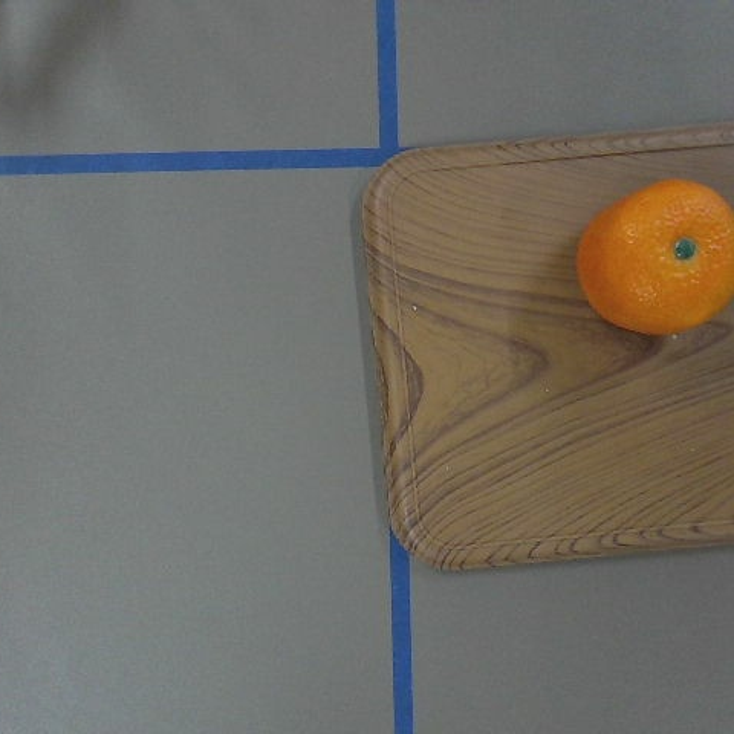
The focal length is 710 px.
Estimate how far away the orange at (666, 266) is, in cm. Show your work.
Real size ≈ 6.6 cm
Edges: (625, 198), (701, 324)
Apparent size = sqrt((701 - 625)^2 + (324 - 198)^2) = 147 px
Distance = focal length * real size / apparent size = 710 * 6.6 / 147 = 31.9 cm
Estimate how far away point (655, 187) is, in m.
0.323
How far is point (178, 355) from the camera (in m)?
0.371
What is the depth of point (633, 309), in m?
0.319
